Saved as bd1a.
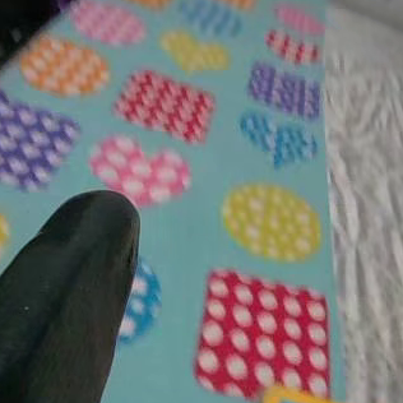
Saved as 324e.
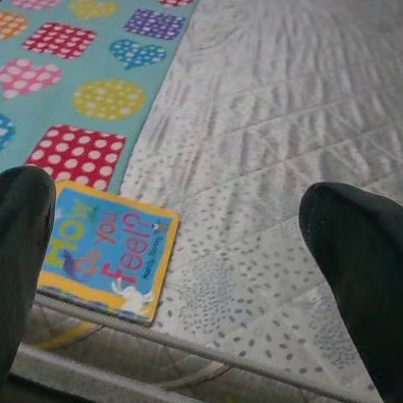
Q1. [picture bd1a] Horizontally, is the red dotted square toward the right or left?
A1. right

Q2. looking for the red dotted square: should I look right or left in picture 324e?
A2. left

